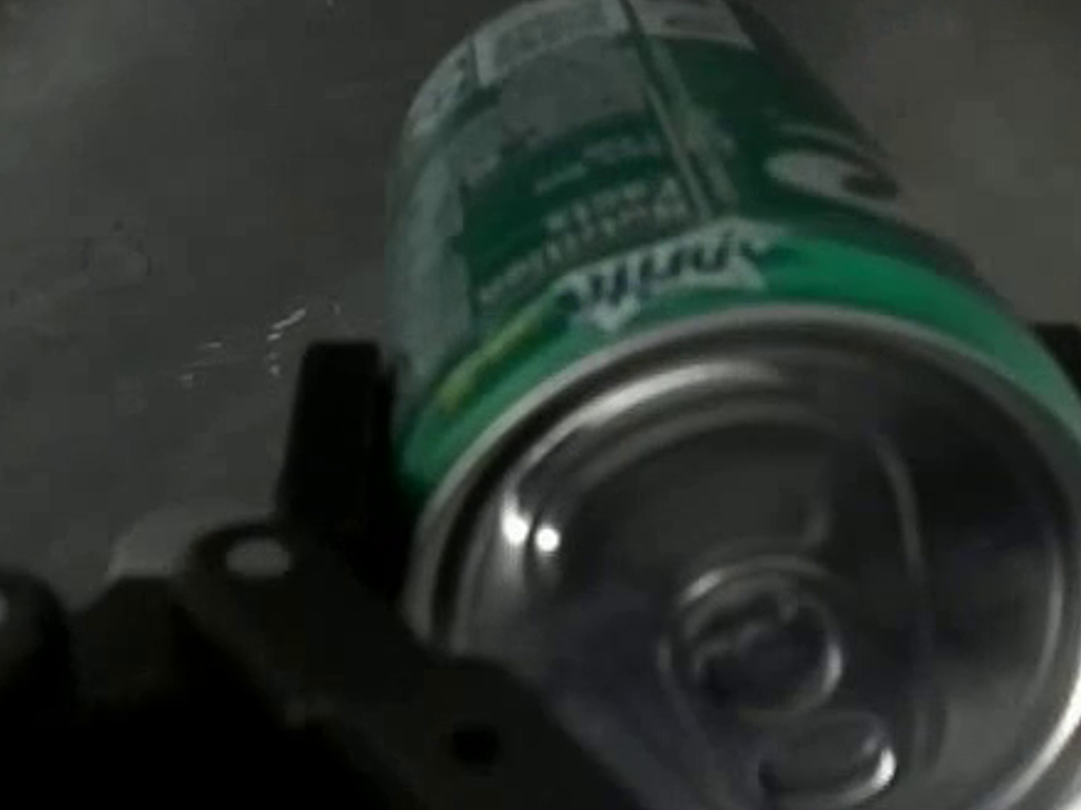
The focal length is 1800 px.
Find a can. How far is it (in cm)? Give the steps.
Position in the image: (754, 481)
Edge pixels: (394, 432), (1075, 391)
Size in the image = sqrt((1075 - 394)^2 + (432 - 391)^2) = 682 px
True size ≈ 5.2 cm
Distance from the camera = focal length * true size / size in the image = 1800 * 5.2 / 682 = 13.7 cm
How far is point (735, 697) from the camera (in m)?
0.139
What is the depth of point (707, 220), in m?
0.139
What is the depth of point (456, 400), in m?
0.140
